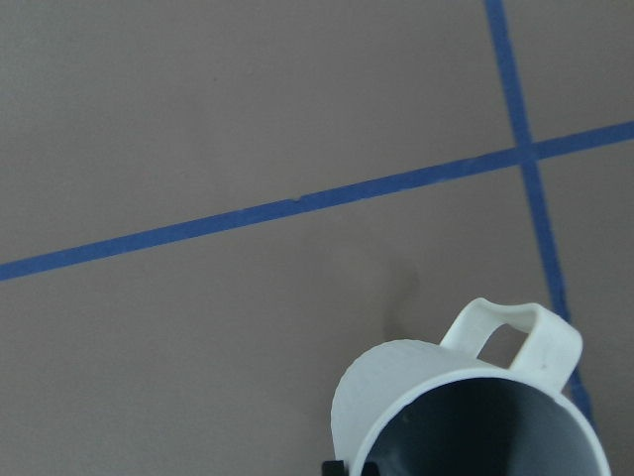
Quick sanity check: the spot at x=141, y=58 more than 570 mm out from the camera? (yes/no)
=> No.
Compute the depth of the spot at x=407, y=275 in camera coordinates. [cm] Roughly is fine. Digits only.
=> 27
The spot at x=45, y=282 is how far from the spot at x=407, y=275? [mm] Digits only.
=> 219
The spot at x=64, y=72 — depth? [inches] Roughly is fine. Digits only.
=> 11
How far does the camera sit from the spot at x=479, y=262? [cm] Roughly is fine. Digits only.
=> 26
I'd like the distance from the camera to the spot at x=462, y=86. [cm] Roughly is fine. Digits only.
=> 26
